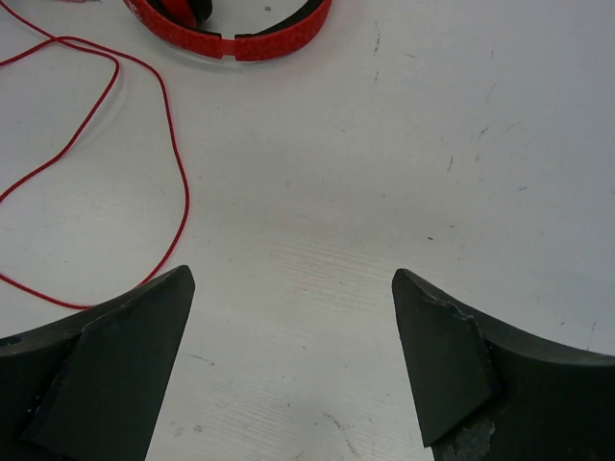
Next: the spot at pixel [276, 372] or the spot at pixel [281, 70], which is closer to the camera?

spot at pixel [276, 372]

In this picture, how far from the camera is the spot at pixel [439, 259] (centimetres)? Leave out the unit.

30.7

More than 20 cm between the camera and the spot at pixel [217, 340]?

yep

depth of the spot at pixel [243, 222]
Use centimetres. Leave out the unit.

31.9

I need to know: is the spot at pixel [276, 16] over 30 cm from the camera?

yep

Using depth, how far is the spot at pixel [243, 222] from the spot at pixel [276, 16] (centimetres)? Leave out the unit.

20.6

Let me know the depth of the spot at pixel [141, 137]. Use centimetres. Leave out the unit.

33.8

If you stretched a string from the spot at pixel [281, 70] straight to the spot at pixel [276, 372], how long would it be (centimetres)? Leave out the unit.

26.5

